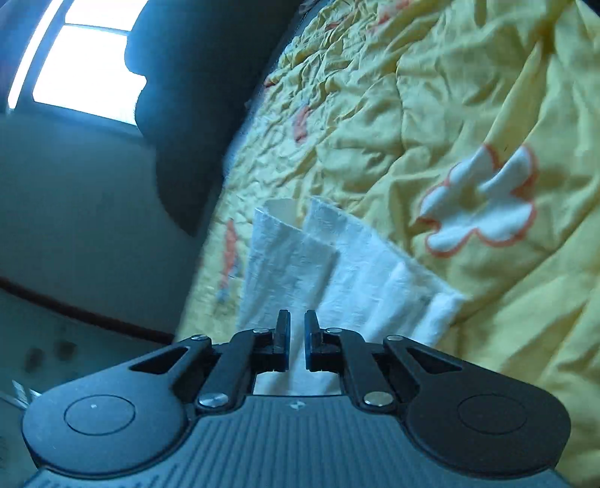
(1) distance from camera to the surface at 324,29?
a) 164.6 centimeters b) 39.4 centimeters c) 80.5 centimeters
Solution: b
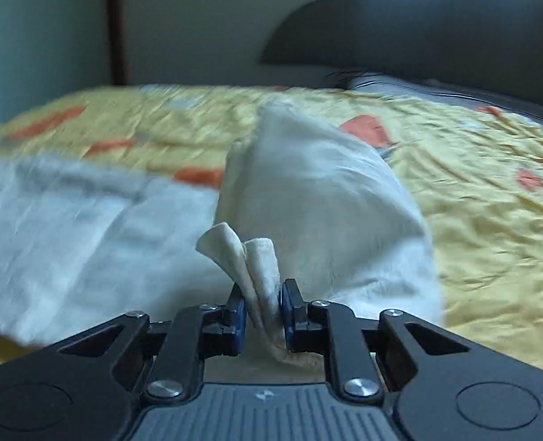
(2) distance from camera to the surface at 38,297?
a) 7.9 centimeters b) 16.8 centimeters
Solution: b
